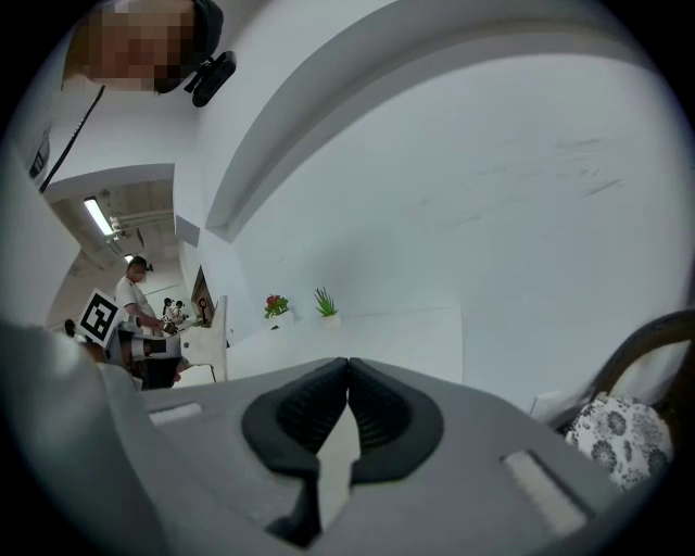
I want to know how far pixel (225, 277) is from pixel (485, 182). [centimetres] ~136.1 cm.
I want to know how far pixel (443, 177) is from pixel (282, 294). [centimetres] ~77.7 cm.
I want to know how far pixel (469, 252) is from pixel (244, 167). [centimetres] ~88.7 cm.
How far is pixel (443, 177) from where the picture was taken in centimetres? ~30.8 cm.
I want the one farther from the camera, pixel (469, 252) or pixel (225, 277). Pixel (225, 277).
Which of pixel (282, 294) and pixel (232, 299) is the camera farther from? Pixel (232, 299).
Which is the closer of the two, pixel (244, 167) or pixel (485, 182)? Pixel (485, 182).
